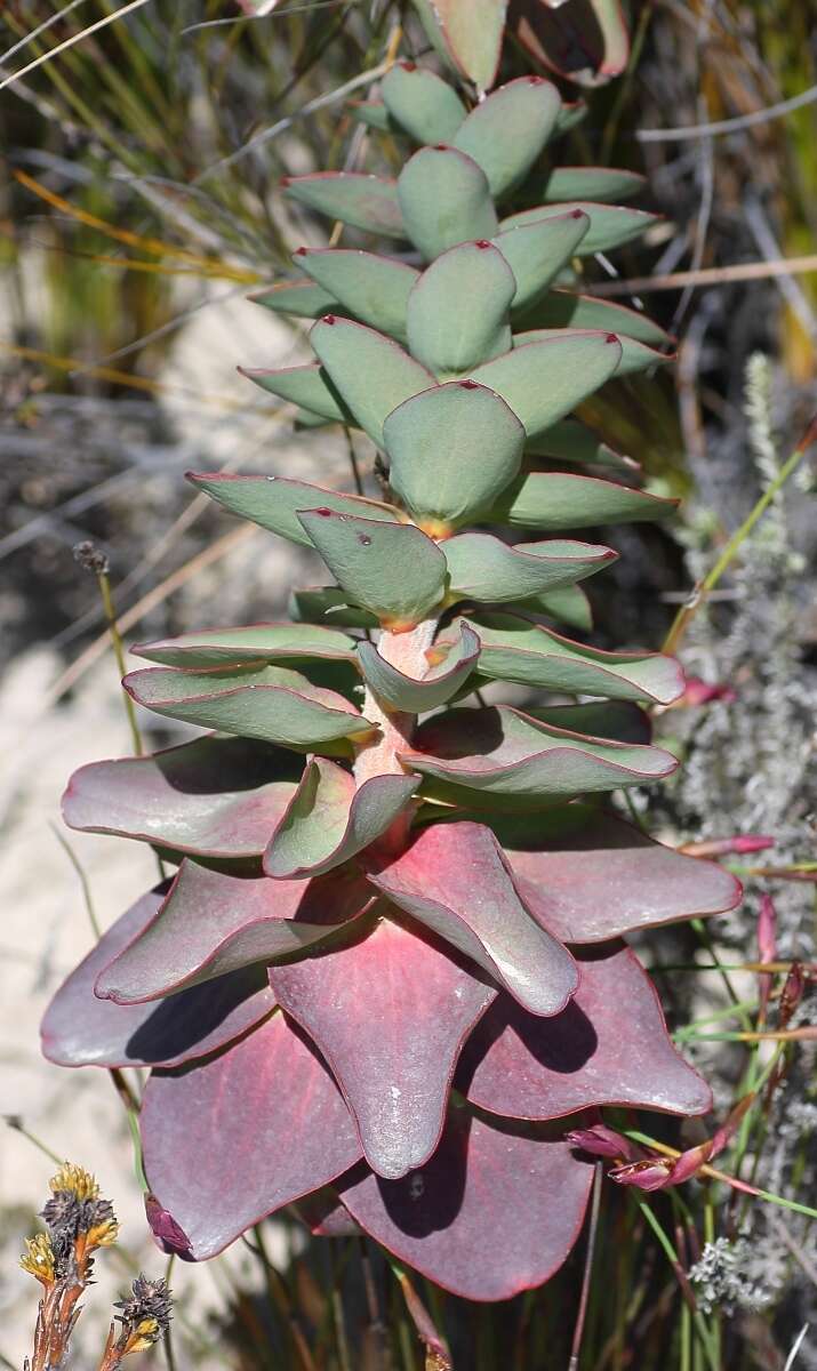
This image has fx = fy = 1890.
Query: please estimate depth for the green leaf at (523,761)
Result: 40.1 centimeters
Query: what depth is the broad red-tinged leaf at (227,930) at
Result: 42.3 centimeters
Query: Any idea how far the broad red-tinged leaf at (227,930) is from the green leaf at (523,761)?
Result: 7.9 centimeters
